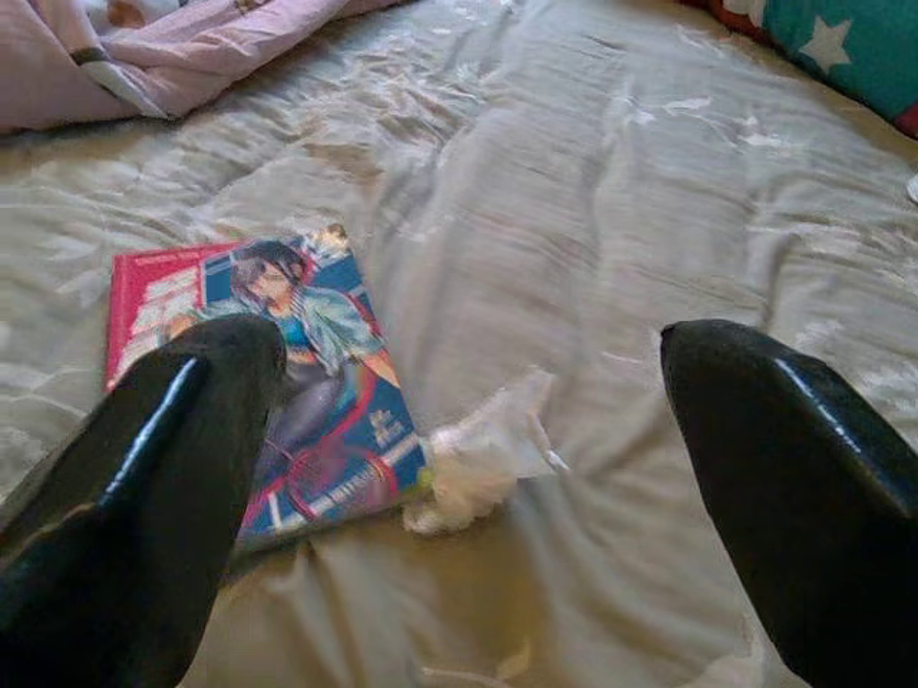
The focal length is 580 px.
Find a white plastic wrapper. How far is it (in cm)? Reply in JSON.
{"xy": [495, 447], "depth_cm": 29.3}
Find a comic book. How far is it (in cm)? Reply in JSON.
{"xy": [342, 455], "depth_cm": 28.9}
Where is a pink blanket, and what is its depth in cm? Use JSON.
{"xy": [83, 60], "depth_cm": 43.3}
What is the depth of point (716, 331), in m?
0.089
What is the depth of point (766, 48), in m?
0.769
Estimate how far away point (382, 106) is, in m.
0.560
